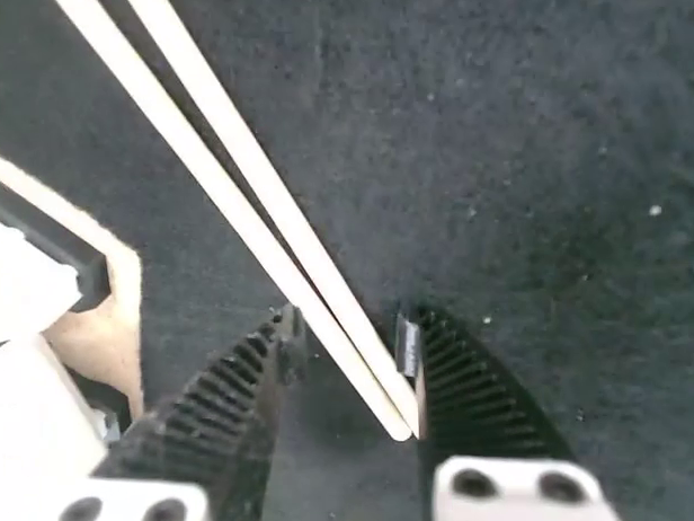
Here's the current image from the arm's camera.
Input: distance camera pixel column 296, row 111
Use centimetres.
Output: around 10.3 centimetres
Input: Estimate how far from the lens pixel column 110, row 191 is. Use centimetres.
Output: around 12.4 centimetres
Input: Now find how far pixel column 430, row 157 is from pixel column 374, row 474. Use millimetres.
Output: around 103 millimetres
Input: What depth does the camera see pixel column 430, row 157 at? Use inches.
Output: around 4.0 inches
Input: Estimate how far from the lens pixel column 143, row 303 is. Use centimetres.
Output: around 14.2 centimetres
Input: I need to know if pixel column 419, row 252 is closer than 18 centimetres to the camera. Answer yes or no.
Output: yes
